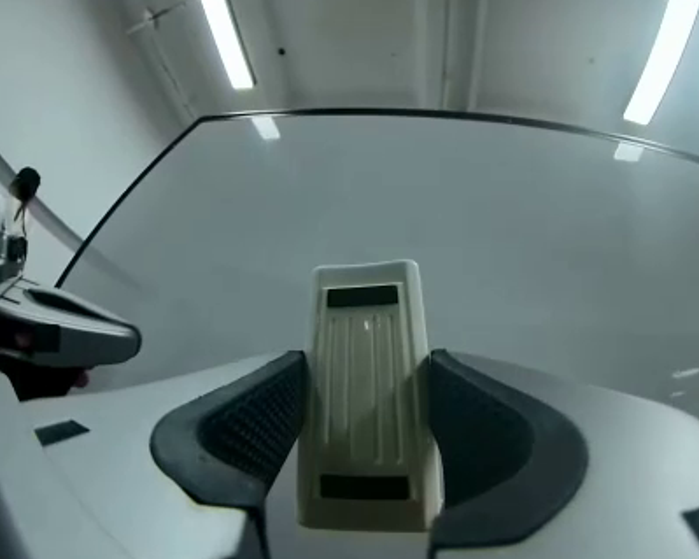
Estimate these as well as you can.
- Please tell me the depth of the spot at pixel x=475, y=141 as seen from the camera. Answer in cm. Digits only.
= 30.2
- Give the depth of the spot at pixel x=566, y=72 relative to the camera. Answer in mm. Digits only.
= 1186
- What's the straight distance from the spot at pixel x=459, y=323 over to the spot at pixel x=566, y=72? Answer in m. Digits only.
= 2.355
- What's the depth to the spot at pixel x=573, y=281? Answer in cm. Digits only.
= 19.5
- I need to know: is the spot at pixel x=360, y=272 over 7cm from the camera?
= Yes
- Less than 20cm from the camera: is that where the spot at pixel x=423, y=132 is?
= No
